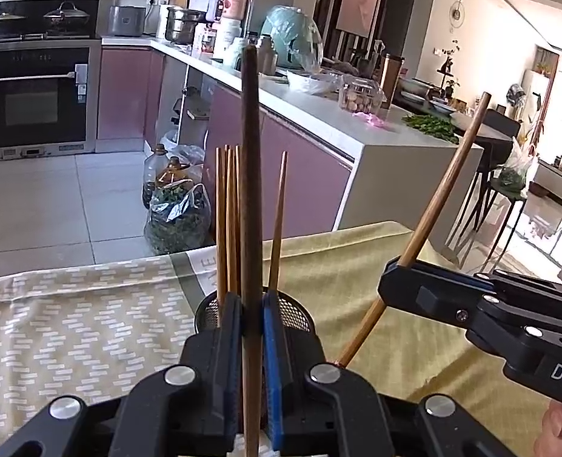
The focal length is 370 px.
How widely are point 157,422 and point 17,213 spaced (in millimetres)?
1969

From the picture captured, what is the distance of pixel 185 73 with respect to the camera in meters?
1.71

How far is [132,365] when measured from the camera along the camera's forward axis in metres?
0.30

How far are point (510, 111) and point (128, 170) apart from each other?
6.15 meters

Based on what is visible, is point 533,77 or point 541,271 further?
point 533,77

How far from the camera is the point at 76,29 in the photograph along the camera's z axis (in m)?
1.87

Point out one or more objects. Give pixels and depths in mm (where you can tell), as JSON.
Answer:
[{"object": "dark brown wooden chopstick", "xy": [249, 202], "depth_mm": 111}, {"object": "round black mesh holder", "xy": [298, 312]}]

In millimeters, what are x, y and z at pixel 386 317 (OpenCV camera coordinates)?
(131, 110, 439)

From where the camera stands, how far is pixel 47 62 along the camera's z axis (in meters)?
1.76

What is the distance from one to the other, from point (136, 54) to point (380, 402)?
2473mm

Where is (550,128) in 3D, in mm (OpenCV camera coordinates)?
(4627, -1593, 4957)

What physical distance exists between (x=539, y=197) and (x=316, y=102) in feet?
13.82

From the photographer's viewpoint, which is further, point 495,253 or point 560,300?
point 495,253

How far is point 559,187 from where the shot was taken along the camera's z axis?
369.5 centimetres

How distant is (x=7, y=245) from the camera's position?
1339 millimetres

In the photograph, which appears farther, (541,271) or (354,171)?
(541,271)

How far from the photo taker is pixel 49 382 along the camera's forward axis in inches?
10.15

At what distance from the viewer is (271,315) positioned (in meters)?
0.10
